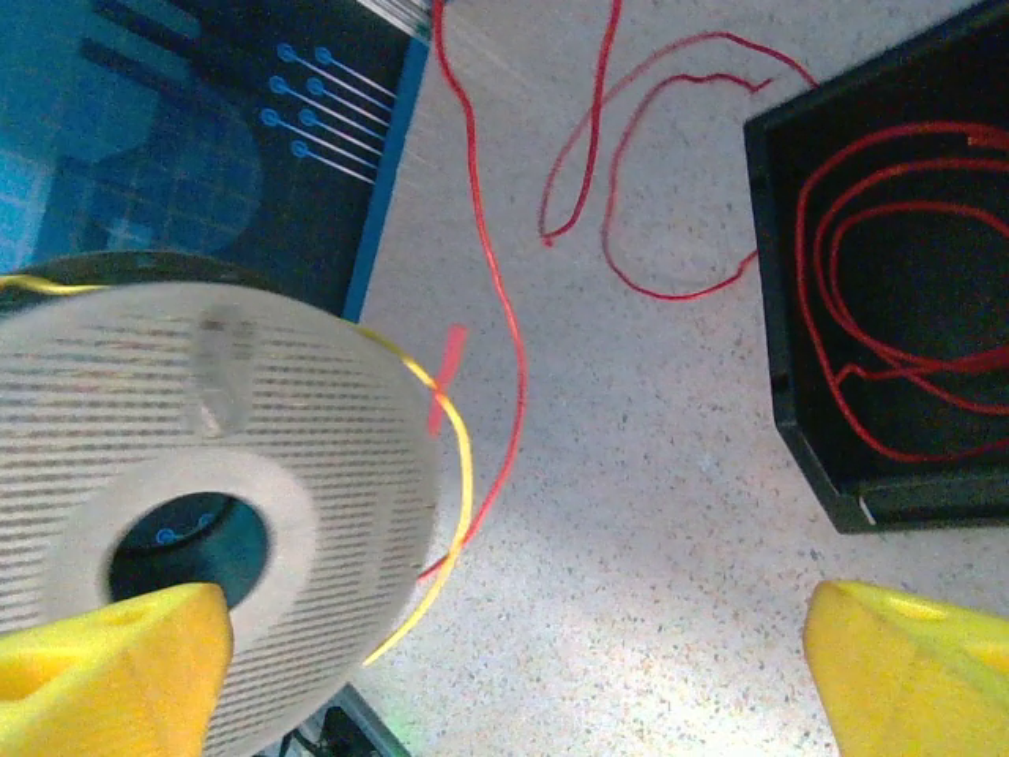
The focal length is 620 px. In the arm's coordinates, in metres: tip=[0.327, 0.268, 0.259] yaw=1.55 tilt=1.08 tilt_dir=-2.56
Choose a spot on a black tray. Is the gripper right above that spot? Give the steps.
Black tray: pixel (768, 284)
Spot straight below the gripper: (953, 607)
Error right in the image ≈ -0.020 m
Error up in the image ≈ 0.127 m
Image right, in the arm's axes = (cos(yaw), sin(yaw)) = (cos(1.55), sin(1.55)) = (0.021, 1.000)
Image up, in the arm's axes = (-sin(yaw), cos(yaw)) = (-1.000, 0.021)
Move = error right × image right + error up × image up = -0.020 × (0.021, 1.000) + 0.127 × (-1.000, 0.021) = (-0.127, -0.017) m
Goal = tip + move = (0.327, 0.268) + (-0.127, -0.017) = (0.200, 0.251) m
Length of the move = √((-0.127)² + (-0.017)²) = 0.128 m
Lined up (within 0.02 m)? 0.128 ≥ 0.02, so no
